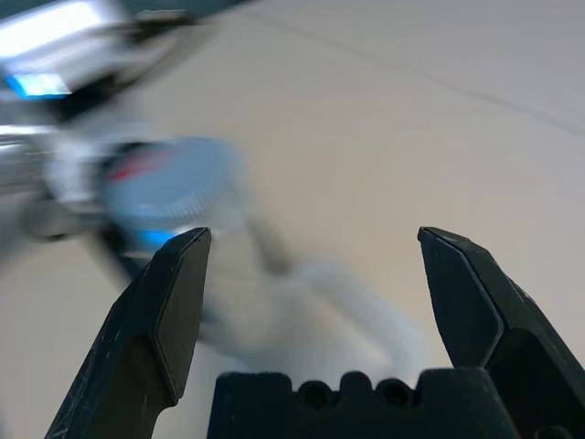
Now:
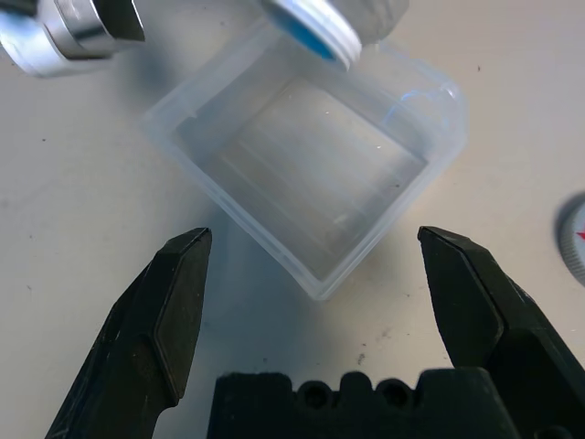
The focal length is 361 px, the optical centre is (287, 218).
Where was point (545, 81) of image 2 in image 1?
hidden
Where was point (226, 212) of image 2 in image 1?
hidden
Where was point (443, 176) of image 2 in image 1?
hidden
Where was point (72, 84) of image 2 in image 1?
hidden
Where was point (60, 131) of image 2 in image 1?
hidden
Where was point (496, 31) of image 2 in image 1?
hidden
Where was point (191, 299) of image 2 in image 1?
on the gripper
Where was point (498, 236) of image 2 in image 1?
out of view
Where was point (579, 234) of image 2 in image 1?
out of view
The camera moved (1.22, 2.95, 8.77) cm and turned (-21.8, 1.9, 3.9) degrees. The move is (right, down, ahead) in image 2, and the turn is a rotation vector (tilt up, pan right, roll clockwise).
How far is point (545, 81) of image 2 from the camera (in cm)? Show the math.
Match in image 1: hidden, so can't triangulate
Estimated depth ≈ 20.1 cm
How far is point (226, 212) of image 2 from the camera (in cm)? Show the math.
Match in image 1: hidden, so can't triangulate
Estimated depth ≈ 19.2 cm
